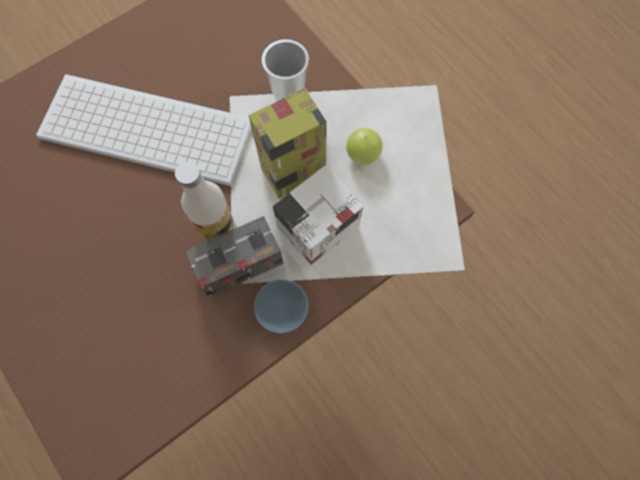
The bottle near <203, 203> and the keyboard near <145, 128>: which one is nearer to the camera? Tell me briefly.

The bottle sits closer.

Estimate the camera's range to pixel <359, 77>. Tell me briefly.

Looks like 82.8 inches.

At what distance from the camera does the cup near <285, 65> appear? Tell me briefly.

The cup near <285, 65> sits about 37.2 inches away.

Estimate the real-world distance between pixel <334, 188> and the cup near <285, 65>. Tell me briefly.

Around 10.7 inches.

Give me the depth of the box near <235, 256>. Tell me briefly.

I'd say 32.0 inches.

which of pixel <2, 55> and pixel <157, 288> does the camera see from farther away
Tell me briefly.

Pixel <2, 55> is more distant.

